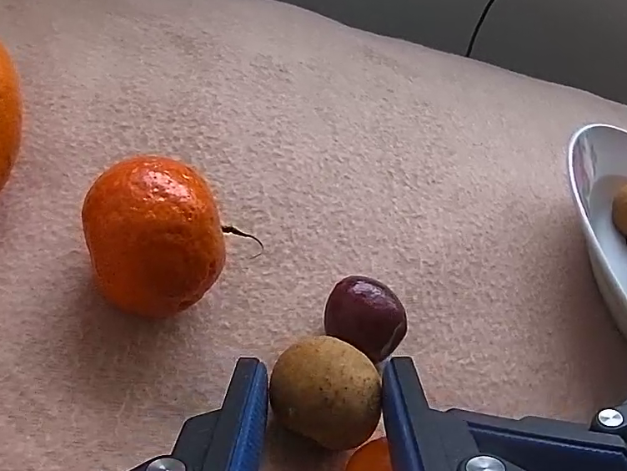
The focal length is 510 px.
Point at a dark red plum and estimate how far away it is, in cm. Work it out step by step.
Pixel: (364, 316)
Edges: (329, 294), (404, 338)
Span in the image = √((404 - 329)² + (338 - 294)²) = 87 px
Physical span ≈ 2.4 cm
Depth = focal length · physical span / span in the image = 510 · 2.4 / 87 = 14.1 cm
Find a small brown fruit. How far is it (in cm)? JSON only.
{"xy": [326, 392], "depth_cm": 11.3}
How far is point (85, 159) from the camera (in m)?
0.155
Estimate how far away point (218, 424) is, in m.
0.093
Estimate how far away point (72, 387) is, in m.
0.112
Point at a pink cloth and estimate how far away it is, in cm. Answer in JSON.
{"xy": [251, 103], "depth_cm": 19.7}
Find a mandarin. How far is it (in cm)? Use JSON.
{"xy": [154, 248], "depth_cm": 11.2}
